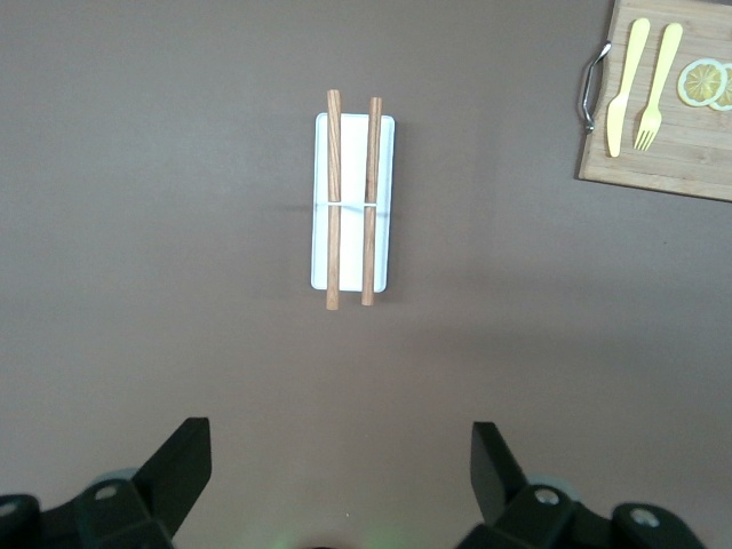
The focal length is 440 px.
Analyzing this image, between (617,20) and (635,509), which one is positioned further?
(617,20)

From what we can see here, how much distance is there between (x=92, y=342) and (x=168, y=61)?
16.34 inches

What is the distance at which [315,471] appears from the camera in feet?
2.241

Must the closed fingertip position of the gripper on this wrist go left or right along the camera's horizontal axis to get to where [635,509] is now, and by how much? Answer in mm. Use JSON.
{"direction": "right", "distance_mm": 72}

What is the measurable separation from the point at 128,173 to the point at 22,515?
0.610m

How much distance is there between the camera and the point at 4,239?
0.625 m

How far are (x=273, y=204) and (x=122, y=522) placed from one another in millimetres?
551

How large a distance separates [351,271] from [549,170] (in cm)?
31.0

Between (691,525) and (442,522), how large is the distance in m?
0.396

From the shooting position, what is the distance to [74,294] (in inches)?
25.12

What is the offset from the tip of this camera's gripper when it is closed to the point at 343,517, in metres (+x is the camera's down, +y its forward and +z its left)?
(0.313, 0.531, 0.031)

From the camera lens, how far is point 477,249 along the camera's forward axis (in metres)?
0.632

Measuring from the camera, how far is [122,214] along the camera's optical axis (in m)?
0.621

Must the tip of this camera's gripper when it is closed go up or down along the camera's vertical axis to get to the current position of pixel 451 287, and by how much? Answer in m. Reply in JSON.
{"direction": "up", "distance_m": 0.050}

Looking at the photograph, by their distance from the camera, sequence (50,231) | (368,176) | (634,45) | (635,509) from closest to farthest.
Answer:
(635,509) → (368,176) → (634,45) → (50,231)

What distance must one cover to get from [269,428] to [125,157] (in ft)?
1.448

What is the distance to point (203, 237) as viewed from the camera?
2.057 ft

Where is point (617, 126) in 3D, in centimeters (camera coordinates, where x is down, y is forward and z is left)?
(-20.4, 58.7, -33.0)

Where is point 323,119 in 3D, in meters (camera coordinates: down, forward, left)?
(-0.215, 0.594, 0.062)

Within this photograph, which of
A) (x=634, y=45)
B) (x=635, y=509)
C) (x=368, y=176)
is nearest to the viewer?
(x=635, y=509)

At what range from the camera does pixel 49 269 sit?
632mm

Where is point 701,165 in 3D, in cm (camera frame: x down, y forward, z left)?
(-15.7, 60.2, -45.5)

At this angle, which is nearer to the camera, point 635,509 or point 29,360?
point 635,509

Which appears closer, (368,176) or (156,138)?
(368,176)

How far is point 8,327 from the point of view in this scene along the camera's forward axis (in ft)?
2.116

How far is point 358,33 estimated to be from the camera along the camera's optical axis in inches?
23.09

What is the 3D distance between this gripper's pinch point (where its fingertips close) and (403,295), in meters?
0.482
